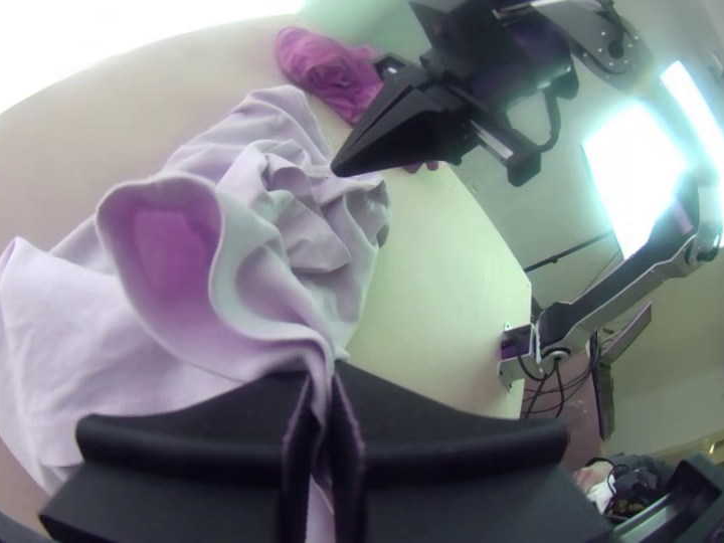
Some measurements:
[request] which of the surface at [521, 218] and the surface at [475, 141] does the camera see from farther away
Use a full sentence.
[reply] Of the pair the surface at [521, 218] and the surface at [475, 141], the one farther out is the surface at [521, 218].
[request] Distance from camera to the surface at [495, 352]: does it exceed 1000 millimeters? (yes/no)
[reply] no
[request] Who's closer to the camera, the surface at [46, 181] or the surface at [360, 299]? Use a full sentence.
[reply] Measured from the camera, the closer of the surface at [46, 181] and the surface at [360, 299] is the surface at [46, 181].
[request] how much further is the surface at [418, 270] than the surface at [303, 205] from the cam
Use a full sentence.
[reply] Along the optical axis, the surface at [418, 270] is offset behind the surface at [303, 205] by 168 millimeters.
